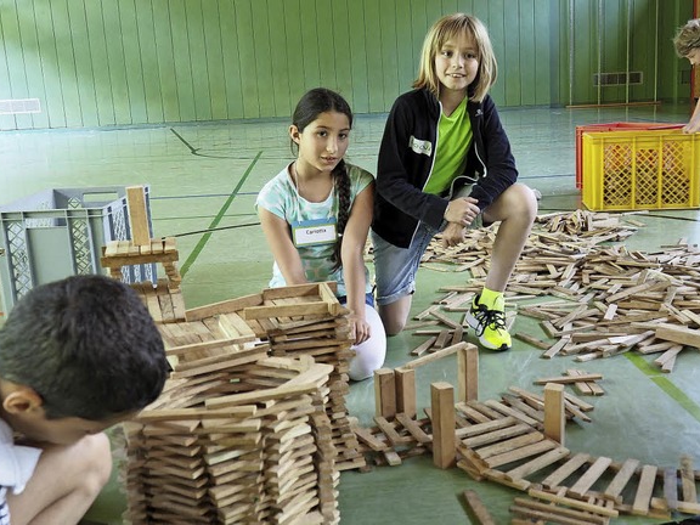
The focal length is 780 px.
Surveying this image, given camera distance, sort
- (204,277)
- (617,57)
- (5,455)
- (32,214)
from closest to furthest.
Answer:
(5,455) → (32,214) → (204,277) → (617,57)

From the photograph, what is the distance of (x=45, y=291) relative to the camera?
4.93ft

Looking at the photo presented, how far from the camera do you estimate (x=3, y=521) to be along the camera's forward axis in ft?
5.07

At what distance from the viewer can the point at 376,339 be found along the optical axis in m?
3.30

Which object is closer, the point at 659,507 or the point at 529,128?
the point at 659,507

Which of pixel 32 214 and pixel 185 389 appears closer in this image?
pixel 185 389

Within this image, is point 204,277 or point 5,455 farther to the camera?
point 204,277

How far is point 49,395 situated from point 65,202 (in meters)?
3.91

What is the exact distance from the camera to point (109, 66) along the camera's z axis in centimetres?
1779

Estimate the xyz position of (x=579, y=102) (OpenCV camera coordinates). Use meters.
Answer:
(5.32, -3.71, 18.04)

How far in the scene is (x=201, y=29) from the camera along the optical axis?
17761mm

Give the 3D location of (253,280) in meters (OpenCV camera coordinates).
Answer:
(-0.60, 0.11, 4.86)

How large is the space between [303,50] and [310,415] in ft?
55.0

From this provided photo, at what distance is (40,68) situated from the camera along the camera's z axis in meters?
17.7

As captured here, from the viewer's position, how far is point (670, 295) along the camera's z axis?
4026 millimetres

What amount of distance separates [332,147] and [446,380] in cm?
108

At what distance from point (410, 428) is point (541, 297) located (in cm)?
190

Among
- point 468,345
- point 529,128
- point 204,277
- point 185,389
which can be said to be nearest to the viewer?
point 185,389

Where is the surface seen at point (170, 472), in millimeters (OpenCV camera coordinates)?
(-433, 507, 1883)

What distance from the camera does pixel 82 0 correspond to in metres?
17.5

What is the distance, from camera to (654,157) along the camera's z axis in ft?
20.7

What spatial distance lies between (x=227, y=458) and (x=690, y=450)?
1.58 metres

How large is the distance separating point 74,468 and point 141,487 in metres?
0.20
